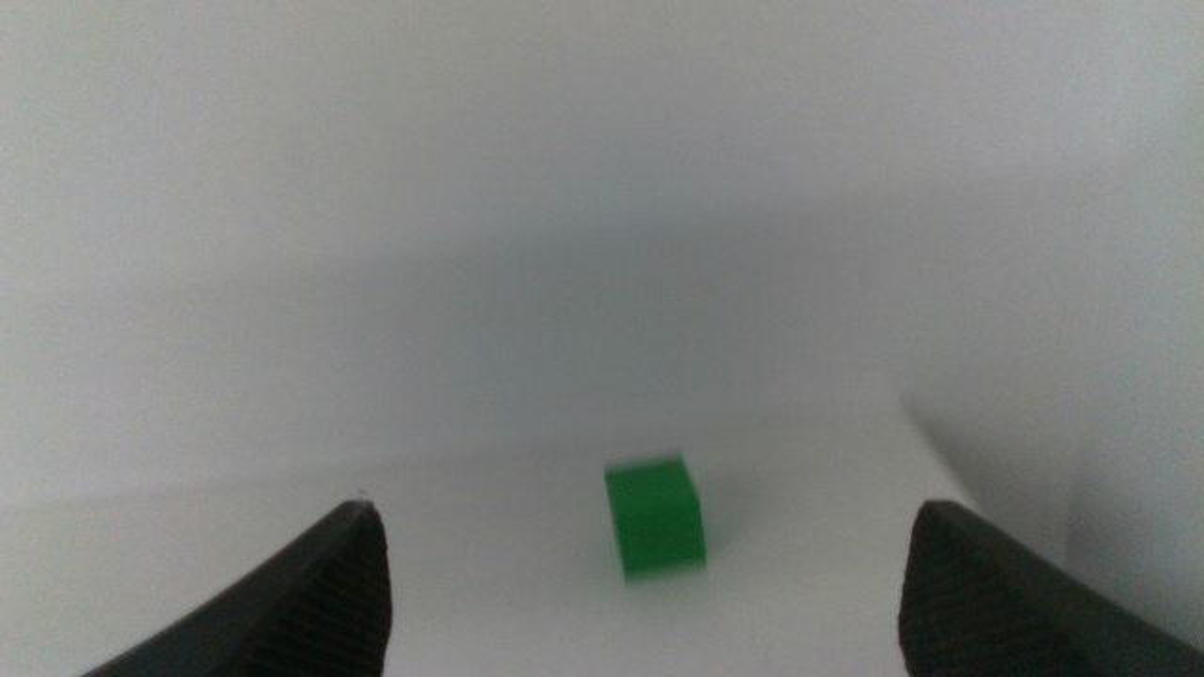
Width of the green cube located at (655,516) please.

1.9 in

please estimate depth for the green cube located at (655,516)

18.7 in

